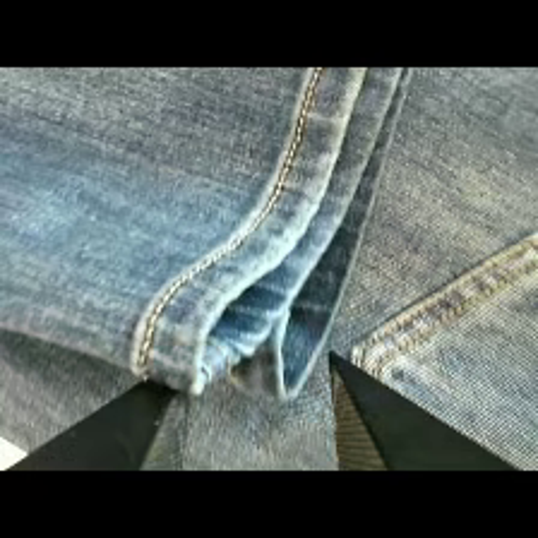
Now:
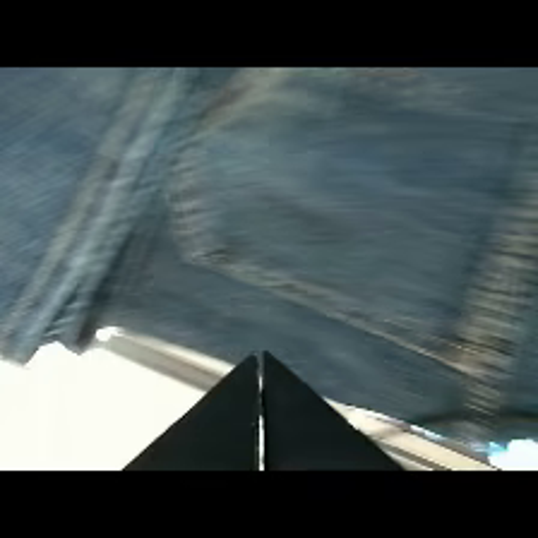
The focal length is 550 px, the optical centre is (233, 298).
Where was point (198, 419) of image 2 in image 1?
on the gripper
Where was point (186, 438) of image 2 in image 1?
on the gripper
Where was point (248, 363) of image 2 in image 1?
on the gripper
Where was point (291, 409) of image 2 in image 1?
on the gripper
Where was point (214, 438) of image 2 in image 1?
on the gripper
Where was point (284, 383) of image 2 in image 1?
on the gripper
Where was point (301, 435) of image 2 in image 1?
on the gripper
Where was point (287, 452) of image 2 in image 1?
on the gripper
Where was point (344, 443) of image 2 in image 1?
on the gripper
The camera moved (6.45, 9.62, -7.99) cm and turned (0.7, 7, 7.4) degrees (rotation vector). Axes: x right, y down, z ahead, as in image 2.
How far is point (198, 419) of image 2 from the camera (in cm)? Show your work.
Match in image 1: it moves with the camera, so can't triangulate
Estimated depth ≈ 11.9 cm
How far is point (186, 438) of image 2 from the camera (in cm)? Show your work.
Match in image 1: it moves with the camera, so can't triangulate
Estimated depth ≈ 11.0 cm
